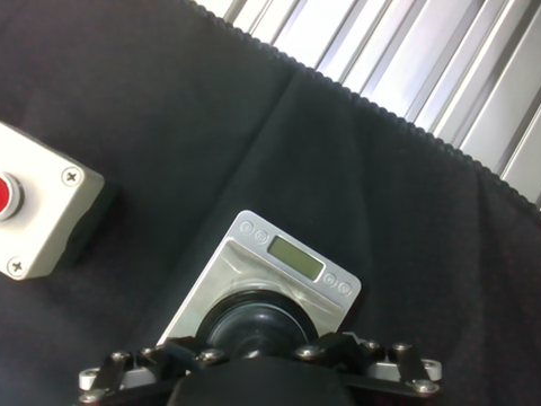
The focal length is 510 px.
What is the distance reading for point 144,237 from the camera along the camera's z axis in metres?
0.38

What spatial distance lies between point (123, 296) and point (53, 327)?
5.4cm

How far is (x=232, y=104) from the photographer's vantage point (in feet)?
1.27

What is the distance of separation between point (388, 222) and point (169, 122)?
0.18m

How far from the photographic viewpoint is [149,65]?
38.7 cm

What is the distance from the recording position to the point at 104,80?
0.39 meters

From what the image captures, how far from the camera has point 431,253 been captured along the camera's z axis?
38.5cm

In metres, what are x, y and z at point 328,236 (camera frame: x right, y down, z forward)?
(0.044, 0.025, 0.384)

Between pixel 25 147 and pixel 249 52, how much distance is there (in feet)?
0.58

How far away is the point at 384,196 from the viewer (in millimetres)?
387

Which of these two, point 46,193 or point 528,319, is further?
point 528,319

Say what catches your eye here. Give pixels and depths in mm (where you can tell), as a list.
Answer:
- round black lid [259,320]
- plate [244,243]: 371 mm

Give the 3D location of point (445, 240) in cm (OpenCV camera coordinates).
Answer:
(13.2, 2.8, 38.6)

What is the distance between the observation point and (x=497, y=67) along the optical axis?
401 millimetres

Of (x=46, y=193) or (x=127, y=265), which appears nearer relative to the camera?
(x=46, y=193)

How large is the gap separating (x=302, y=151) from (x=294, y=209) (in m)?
0.04

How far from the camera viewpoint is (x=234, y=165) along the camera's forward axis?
0.39m
